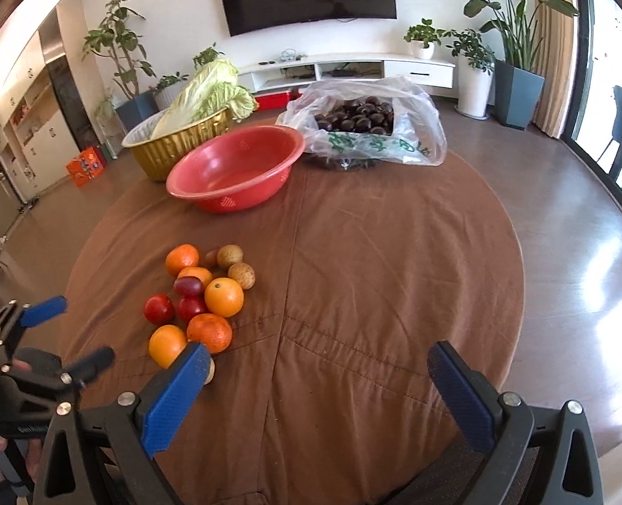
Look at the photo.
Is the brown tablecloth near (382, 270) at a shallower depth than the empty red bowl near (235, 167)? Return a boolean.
true

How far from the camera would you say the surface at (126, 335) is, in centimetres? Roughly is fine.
23 centimetres

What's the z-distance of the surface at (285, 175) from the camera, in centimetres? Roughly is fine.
32 centimetres

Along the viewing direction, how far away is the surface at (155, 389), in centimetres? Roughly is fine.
7 centimetres

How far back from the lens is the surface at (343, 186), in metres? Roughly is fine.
0.34 metres

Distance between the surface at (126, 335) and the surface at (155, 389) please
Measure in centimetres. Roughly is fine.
22 centimetres

